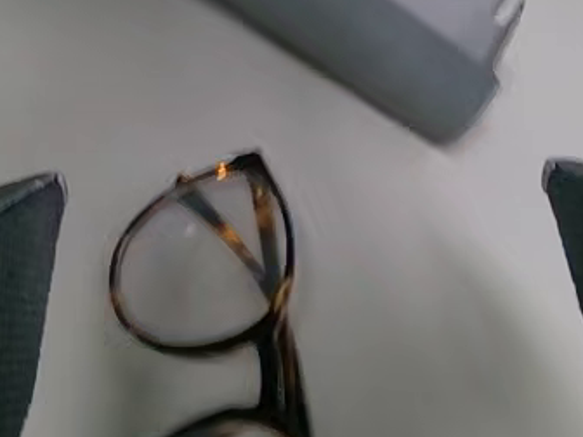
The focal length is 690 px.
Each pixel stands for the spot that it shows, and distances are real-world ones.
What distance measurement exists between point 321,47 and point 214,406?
0.122 meters

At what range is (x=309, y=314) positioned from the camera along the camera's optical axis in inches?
6.82

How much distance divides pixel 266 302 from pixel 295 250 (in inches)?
0.73

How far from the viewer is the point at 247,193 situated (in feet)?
0.625

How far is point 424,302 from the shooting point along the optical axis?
0.596ft

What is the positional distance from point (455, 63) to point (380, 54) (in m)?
0.023

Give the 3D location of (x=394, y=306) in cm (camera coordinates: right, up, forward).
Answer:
(2.6, -2.2, 17.9)

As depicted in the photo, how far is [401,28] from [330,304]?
9.2 centimetres

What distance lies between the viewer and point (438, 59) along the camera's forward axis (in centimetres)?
21.4

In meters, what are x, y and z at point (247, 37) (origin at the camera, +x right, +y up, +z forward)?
(-0.015, 0.062, 0.229)

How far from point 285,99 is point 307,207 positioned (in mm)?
43

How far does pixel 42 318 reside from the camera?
3.62 inches

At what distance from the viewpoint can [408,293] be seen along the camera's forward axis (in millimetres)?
183

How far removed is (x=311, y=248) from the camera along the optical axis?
186 mm

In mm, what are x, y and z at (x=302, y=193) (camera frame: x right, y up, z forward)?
(3, 7, 197)

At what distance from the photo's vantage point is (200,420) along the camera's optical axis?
151mm

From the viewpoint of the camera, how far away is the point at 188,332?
0.162 m

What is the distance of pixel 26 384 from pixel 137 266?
0.279ft
